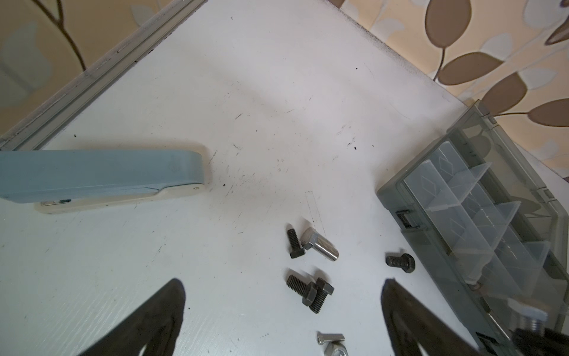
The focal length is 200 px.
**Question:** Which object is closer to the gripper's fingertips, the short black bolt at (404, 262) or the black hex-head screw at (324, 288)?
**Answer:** The black hex-head screw

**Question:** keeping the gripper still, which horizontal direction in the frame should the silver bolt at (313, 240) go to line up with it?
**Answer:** Left

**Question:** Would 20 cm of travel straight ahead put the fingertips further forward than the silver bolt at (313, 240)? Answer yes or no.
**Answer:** Yes

